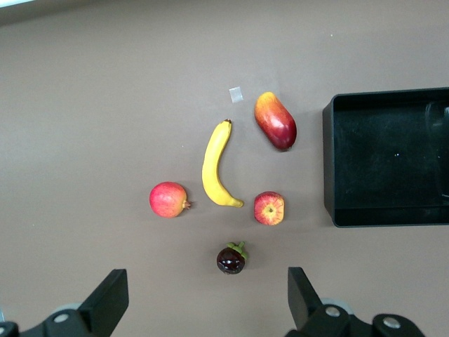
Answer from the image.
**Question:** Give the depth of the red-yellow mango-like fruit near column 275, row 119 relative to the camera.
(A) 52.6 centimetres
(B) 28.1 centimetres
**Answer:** (A)

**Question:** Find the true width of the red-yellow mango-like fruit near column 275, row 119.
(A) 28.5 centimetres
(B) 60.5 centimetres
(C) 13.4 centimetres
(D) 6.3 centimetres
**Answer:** (D)

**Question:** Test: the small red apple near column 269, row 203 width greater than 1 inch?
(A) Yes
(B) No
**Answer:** (A)

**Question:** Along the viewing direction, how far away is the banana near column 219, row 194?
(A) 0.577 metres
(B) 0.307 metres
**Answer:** (A)

